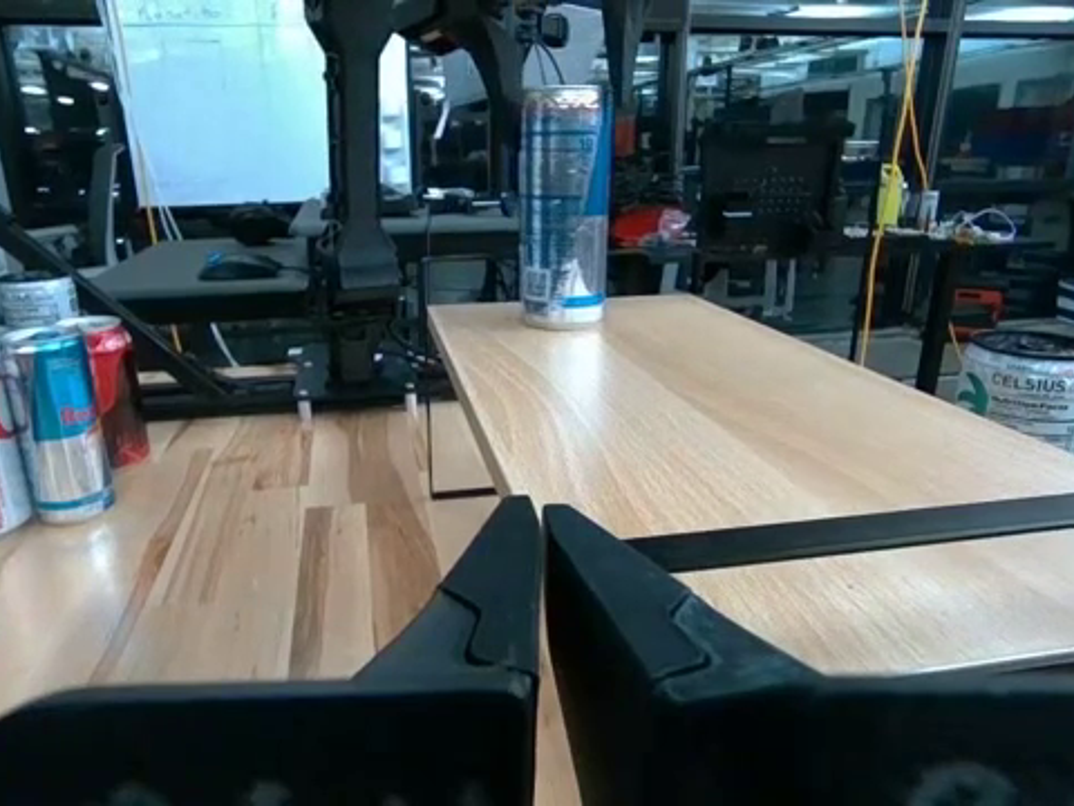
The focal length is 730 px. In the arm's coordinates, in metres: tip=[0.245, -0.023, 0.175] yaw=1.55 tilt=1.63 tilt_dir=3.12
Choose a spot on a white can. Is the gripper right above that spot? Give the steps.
White can: at (1032, 377)
Where the gripper would land: (549, 791)
Offset right in the image ≈ 0.246 m
Offset up in the image ≈ 0.228 m
Image right, in the arm's axes = (cos(yaw), sin(yaw)) = (cos(1.55), sin(1.55)) = (0.021, 1.000)
Image up, in the arm's axes = (-sin(yaw), cos(yaw)) = (-1.000, 0.021)
Move = offset right * image right + offset up * image up = 0.246 * (0.021, 1.000) + 0.228 * (-1.000, 0.021) = (-0.223, 0.251) m
New position = tip + move = (0.245, -0.023) + (-0.223, 0.251) = (0.022, 0.228) m
Length of the move = sqrt((-0.223)^2 + 0.251^2) = 0.336 m
Lined up (within 0.02 m)? 0.336 >= 0.02, so no
